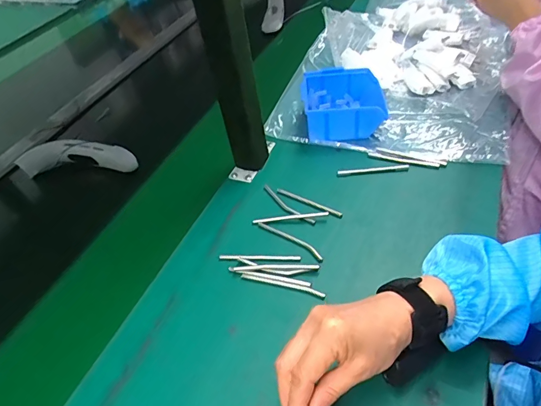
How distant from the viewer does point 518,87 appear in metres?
0.605

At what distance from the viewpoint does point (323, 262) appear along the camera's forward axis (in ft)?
1.611

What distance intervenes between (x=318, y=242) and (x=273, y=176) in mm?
148

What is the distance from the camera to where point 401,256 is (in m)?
0.487

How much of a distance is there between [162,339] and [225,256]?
12.3 centimetres

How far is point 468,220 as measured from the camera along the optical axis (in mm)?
517

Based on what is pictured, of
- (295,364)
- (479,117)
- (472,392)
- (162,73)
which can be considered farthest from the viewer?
(162,73)

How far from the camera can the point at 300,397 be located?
295 mm

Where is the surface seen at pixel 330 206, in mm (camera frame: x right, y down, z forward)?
(85, 5, 551)

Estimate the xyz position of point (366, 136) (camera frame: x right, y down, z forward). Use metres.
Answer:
(0.160, -0.110, 0.645)

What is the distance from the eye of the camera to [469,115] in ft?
2.117

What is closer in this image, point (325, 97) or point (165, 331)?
point (165, 331)

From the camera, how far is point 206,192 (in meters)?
0.621

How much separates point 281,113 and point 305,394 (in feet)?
1.697

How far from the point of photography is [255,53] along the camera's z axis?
40.49 inches

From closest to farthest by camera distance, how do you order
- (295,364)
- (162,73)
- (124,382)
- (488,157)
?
(295,364)
(124,382)
(488,157)
(162,73)

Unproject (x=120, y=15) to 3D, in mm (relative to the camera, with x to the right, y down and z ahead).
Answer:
(-773, -965, 2074)

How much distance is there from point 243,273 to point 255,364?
11.3 cm

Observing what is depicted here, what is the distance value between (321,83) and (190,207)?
1.052ft

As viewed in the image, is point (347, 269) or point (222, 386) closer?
point (222, 386)

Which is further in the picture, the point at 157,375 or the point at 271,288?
the point at 271,288

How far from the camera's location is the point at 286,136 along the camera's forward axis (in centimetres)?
67.5

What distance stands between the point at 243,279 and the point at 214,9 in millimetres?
319
